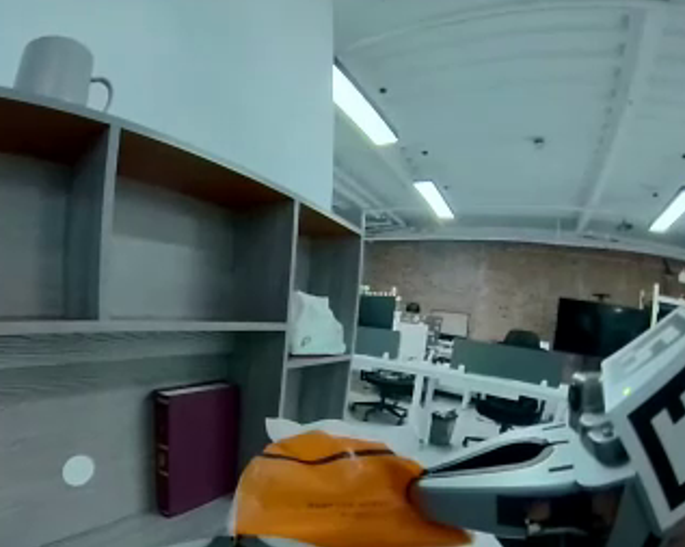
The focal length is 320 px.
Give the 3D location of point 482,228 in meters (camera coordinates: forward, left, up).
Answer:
(5.185, -2.102, 0.731)

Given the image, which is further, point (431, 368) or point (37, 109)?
point (431, 368)

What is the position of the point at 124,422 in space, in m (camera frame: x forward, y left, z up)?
(0.372, 0.319, -0.209)

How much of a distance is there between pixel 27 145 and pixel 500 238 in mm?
5534

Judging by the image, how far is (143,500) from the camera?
1.233 ft

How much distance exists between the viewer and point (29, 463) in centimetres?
23.6

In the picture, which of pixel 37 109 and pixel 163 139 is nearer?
pixel 37 109

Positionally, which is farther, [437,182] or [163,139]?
[437,182]

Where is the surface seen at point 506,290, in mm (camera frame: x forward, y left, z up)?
(5022, -2458, -160)

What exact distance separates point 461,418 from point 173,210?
4.15 m

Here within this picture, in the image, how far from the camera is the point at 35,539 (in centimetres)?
20.9

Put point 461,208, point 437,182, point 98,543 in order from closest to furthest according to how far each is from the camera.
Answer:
1. point 98,543
2. point 437,182
3. point 461,208

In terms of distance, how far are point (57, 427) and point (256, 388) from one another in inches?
13.17

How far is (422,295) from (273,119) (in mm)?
4897

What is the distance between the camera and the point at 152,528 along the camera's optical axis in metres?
0.34

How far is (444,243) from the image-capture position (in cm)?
539.3

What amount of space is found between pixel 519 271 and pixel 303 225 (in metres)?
5.07

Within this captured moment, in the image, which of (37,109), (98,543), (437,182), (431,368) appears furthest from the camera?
(437,182)

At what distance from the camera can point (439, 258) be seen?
5.38 m

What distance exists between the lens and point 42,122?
0.795ft

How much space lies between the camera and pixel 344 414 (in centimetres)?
72.7

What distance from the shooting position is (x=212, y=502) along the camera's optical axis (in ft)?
1.50

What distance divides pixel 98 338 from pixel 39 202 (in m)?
0.20
